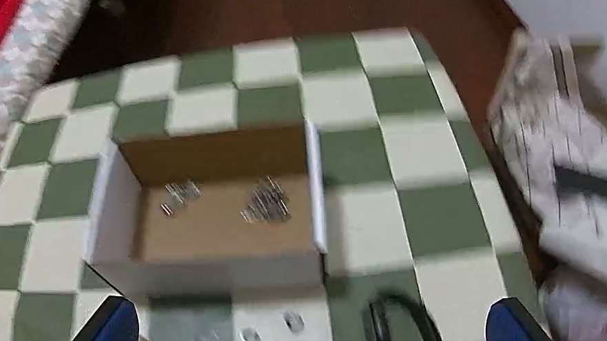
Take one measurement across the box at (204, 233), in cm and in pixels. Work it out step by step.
True size ≈ 13.6 cm
Edge pixels: (196, 133), (210, 293)
Apparent size = √((210 - 196)² + (293 - 133)²) = 161 px
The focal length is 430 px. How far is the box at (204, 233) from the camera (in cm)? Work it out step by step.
Distance = focal length · true size / apparent size = 430 · 13.6 / 161 = 36.3 cm
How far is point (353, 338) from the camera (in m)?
0.314
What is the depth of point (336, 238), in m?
0.366
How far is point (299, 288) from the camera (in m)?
0.339
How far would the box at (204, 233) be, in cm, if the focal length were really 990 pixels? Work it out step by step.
Distance = focal length · true size / apparent size = 990 · 13.6 / 161 = 83.6 cm
